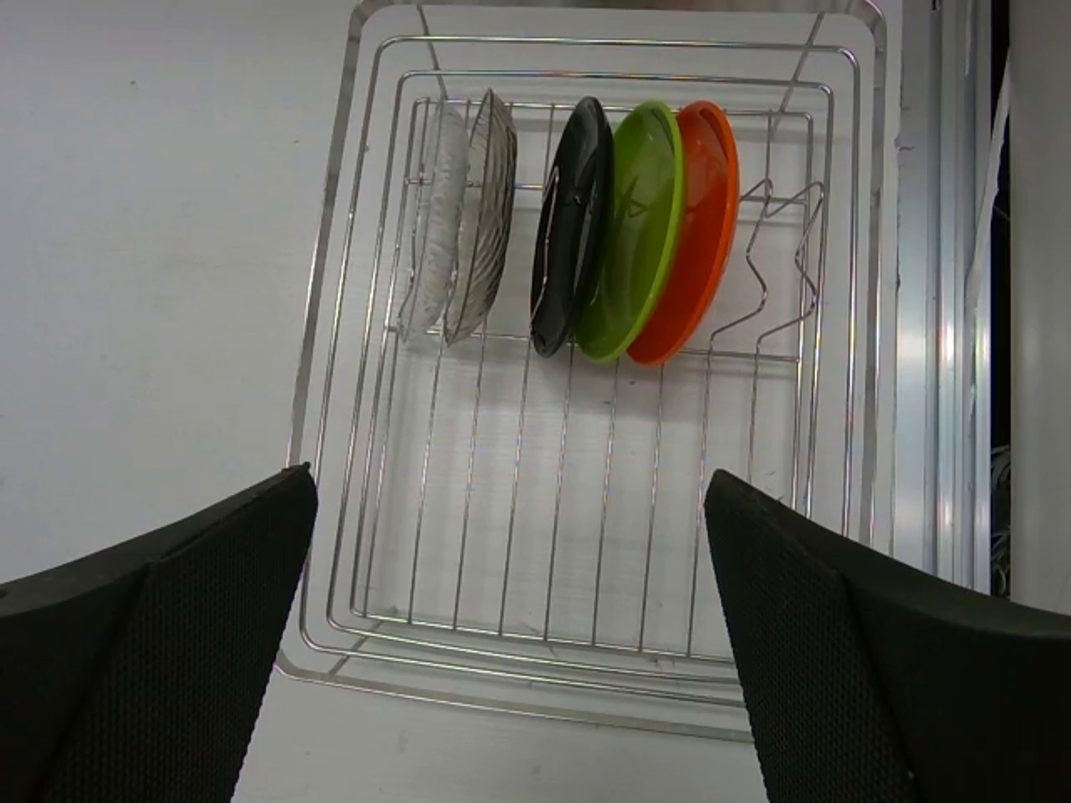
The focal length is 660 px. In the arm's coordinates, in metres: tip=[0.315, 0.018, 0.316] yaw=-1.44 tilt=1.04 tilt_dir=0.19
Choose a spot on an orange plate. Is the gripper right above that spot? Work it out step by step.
Orange plate: pixel (712, 166)
Spot straight below the gripper: (575, 501)
Offset right in the picture ≈ 0.076 m
Offset up in the picture ≈ 0.163 m
Picture right, in the arm's axes = (cos(yaw), sin(yaw)) = (cos(-1.44), sin(-1.44)) = (0.130, -0.991)
Picture up, in the arm's axes = (-sin(yaw), cos(yaw)) = (0.991, 0.130)
Move = offset right * picture right + offset up * picture up = 0.076 * (0.130, -0.991) + 0.163 * (0.991, 0.130) = (0.171, -0.054) m
Target = tip + move = (0.315, 0.018) + (0.171, -0.054) = (0.486, -0.036) m
Distance to move = sqrt(0.171^2 + (-0.054)^2) = 0.179 m
Lined up (within 0.02 m)? 0.179 >= 0.02, so no
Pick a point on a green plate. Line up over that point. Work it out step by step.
Green plate: pixel (648, 149)
Spot straight below the gripper: (575, 501)
Offset right in the picture ≈ 0.046 m
Offset up in the picture ≈ 0.186 m
Picture right, in the arm's axes = (cos(yaw), sin(yaw)) = (cos(-1.44), sin(-1.44)) = (0.130, -0.991)
Picture up, in the arm's axes = (-sin(yaw), cos(yaw)) = (0.991, 0.130)
Move = offset right * picture right + offset up * picture up = 0.046 * (0.130, -0.991) + 0.186 * (0.991, 0.130) = (0.190, -0.021) m
Target = tip + move = (0.315, 0.018) + (0.190, -0.021) = (0.505, -0.003) m
Distance to move = sqrt(0.190^2 + (-0.021)^2) = 0.191 m
Lined up before the move (within 0.02 m)? 0.191 >= 0.02, so no
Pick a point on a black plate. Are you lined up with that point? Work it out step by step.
Black plate: pixel (578, 199)
Spot straight below the gripper: (575, 501)
Offset right in the picture ≈ 0.008 m
Offset up in the picture ≈ 0.155 m
Picture right, in the arm's axes = (cos(yaw), sin(yaw)) = (cos(-1.44), sin(-1.44)) = (0.130, -0.991)
Picture up, in the arm's axes = (-sin(yaw), cos(yaw)) = (0.991, 0.130)
Move = offset right * picture right + offset up * picture up = 0.008 * (0.130, -0.991) + 0.155 * (0.991, 0.130) = (0.155, 0.012) m
Target = tip + move = (0.315, 0.018) + (0.155, 0.012) = (0.470, 0.030) m
Distance to move = sqrt(0.155^2 + 0.012^2) = 0.155 m
Lined up (within 0.02 m)? 0.155 >= 0.02, so no
